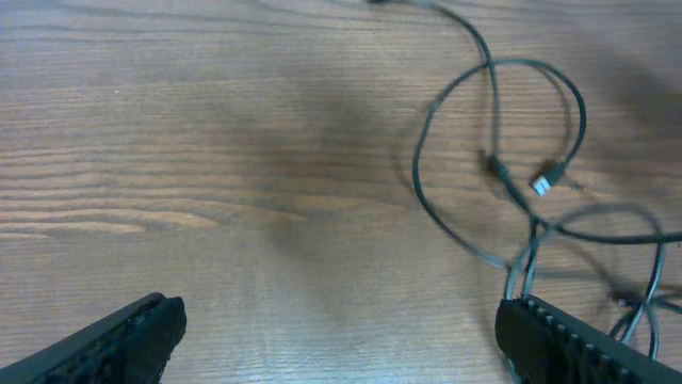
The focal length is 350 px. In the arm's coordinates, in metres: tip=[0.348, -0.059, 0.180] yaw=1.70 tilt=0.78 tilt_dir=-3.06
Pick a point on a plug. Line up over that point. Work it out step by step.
Plug: at (550, 176)
Where the gripper would land: (330, 310)
Gap right in the picture ≈ 0.195 m
Gap up in the picture ≈ 0.115 m
Picture right, in the arm's axes = (cos(yaw), sin(yaw)) = (cos(1.70), sin(1.70)) = (-0.129, 0.992)
Picture up, in the arm's axes = (-sin(yaw), cos(yaw)) = (-0.992, -0.129)
Move = gap right * picture right + gap up * picture up = 0.195 * (-0.129, 0.992) + 0.115 * (-0.992, -0.129) = (-0.139, 0.179) m
Goal = tip + move = (0.348, -0.059) + (-0.139, 0.179) = (0.209, 0.120) m
Distance to move = sqrt((-0.139)^2 + 0.179^2) = 0.227 m
Lined up before moving (within 0.02 m)? 0.227 >= 0.02, so no
